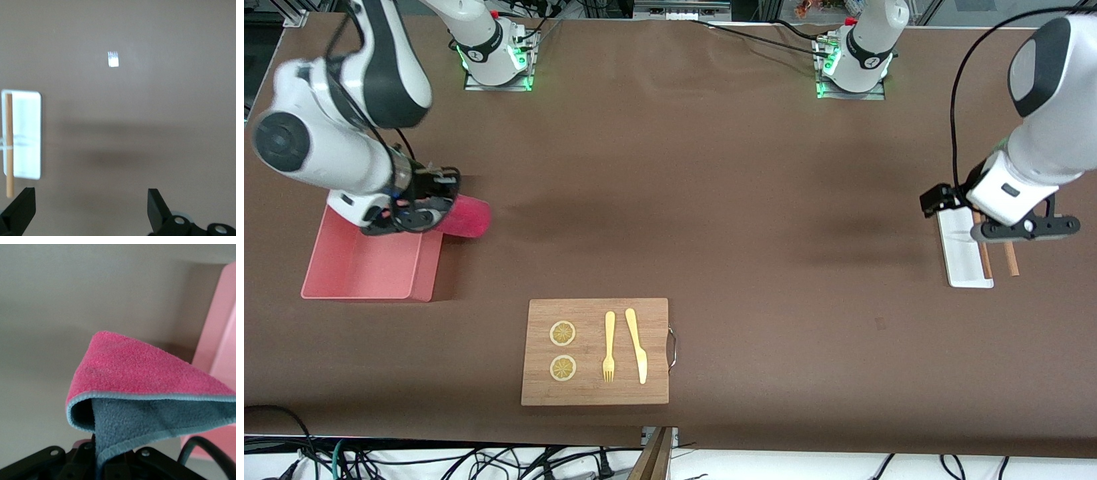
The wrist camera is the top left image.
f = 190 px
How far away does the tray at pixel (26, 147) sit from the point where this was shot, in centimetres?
The camera is 50.1 cm from the tray at pixel (26, 147).
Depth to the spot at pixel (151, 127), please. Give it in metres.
Around 0.486 m.
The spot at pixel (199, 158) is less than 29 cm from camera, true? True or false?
false
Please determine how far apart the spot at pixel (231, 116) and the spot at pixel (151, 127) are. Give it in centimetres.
About 19.3 cm, straight-line.
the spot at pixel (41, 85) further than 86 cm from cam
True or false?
false
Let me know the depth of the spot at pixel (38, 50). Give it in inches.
About 18.3 in from the camera.
